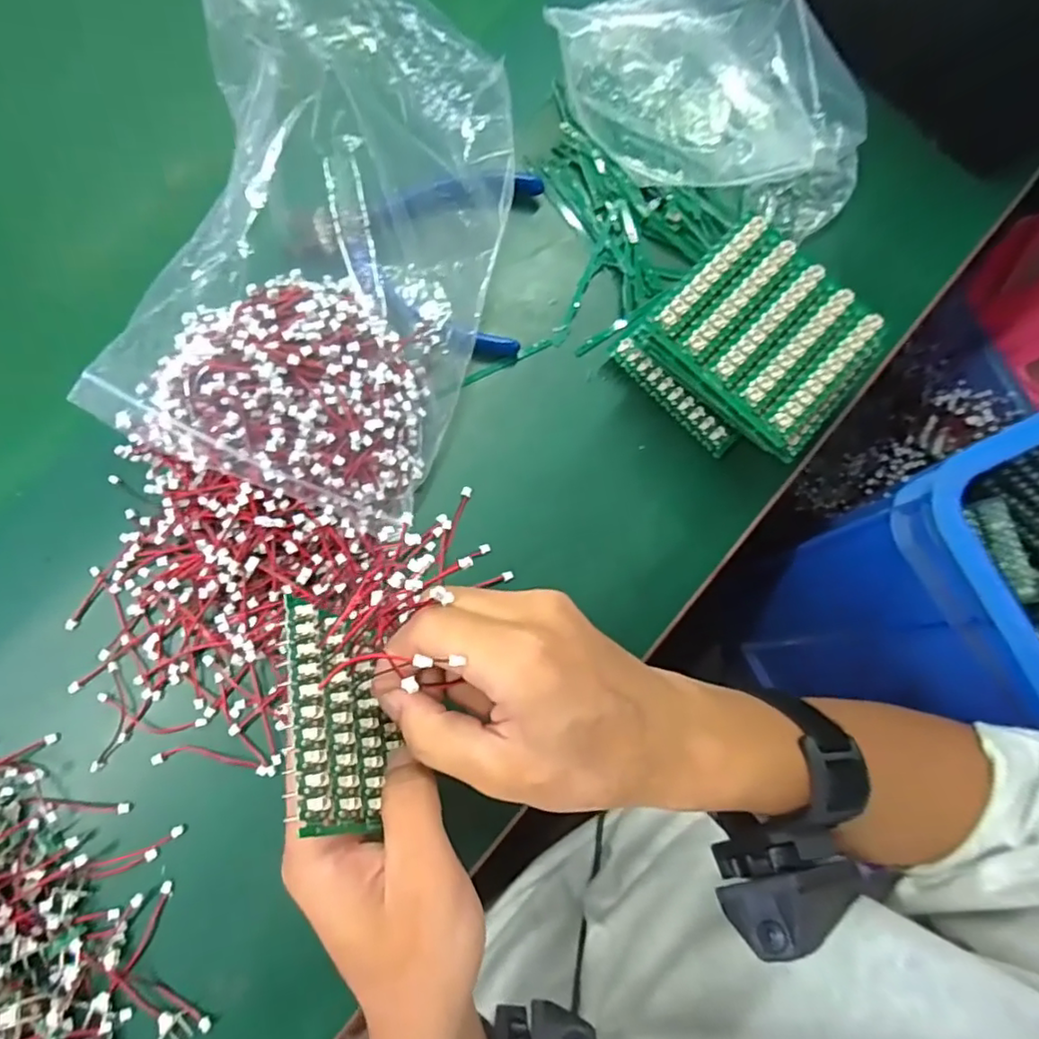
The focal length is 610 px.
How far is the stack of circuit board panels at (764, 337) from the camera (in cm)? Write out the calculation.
Edge pixels: (657, 295), (819, 434)
Real size ≈ 10.9 cm
Size in pixels = √((819 - 657)² + (434 - 295)²) = 213 px
Distance from the camera = focal length × real size / size in pixels = 610 × 10.9 / 213 = 31.2 cm
